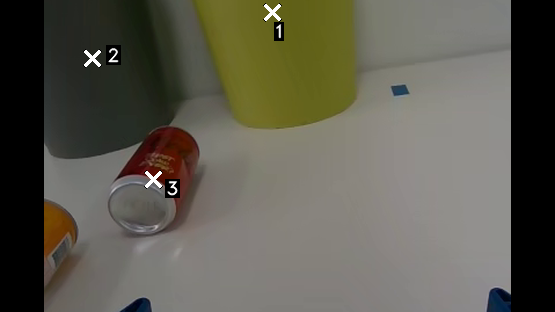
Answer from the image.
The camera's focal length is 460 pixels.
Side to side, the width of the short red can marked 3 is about 5 centimetres.
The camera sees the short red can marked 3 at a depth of 34 centimetres.
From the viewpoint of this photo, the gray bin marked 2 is 48 centimetres away.
